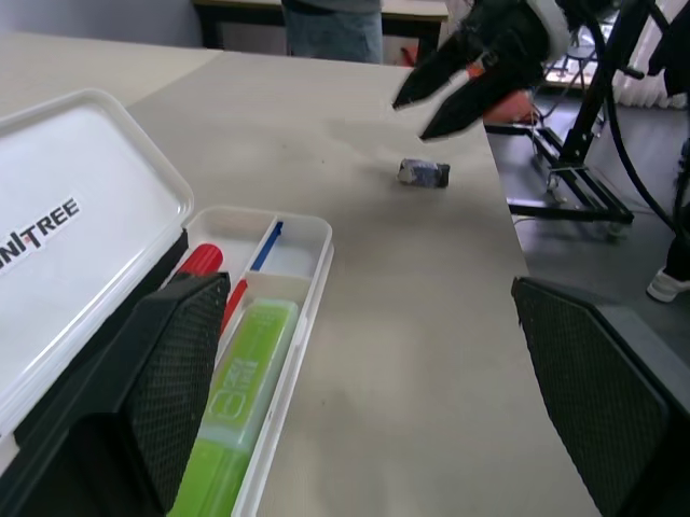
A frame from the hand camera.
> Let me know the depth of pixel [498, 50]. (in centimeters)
Roughly 24.8 centimeters from the viewpoint.
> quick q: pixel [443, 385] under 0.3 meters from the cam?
Yep.
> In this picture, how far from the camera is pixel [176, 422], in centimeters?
It's roughly 7.1 centimeters from the lens.
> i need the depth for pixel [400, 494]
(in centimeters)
That's 14.6 centimeters.
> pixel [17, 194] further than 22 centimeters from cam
Nope.
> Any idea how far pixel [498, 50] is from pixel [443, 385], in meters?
Roughly 0.196 meters.
